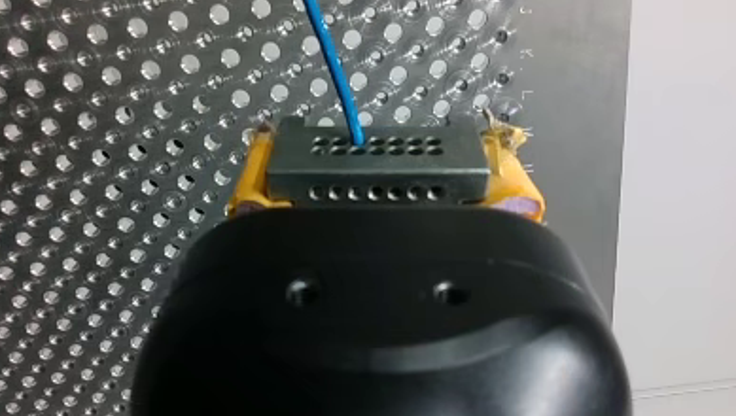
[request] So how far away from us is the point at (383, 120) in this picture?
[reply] 29.5cm.
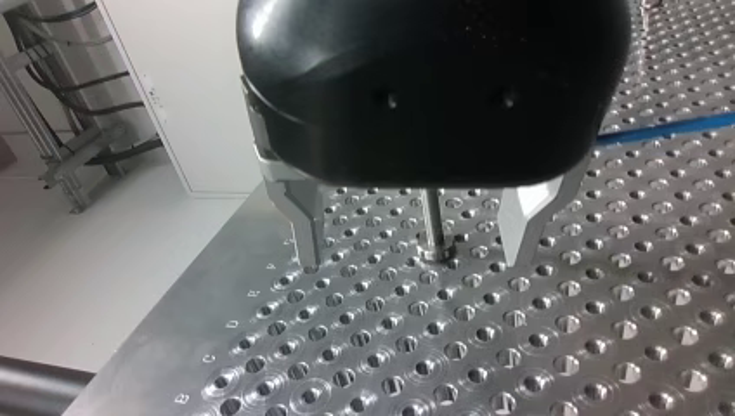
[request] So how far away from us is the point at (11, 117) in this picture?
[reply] 216.6cm.
